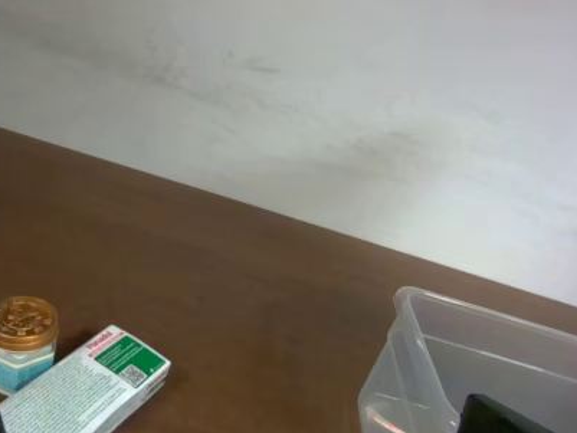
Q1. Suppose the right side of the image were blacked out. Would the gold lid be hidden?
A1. No

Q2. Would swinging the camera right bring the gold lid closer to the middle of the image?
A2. No

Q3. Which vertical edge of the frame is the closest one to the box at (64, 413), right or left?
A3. Left

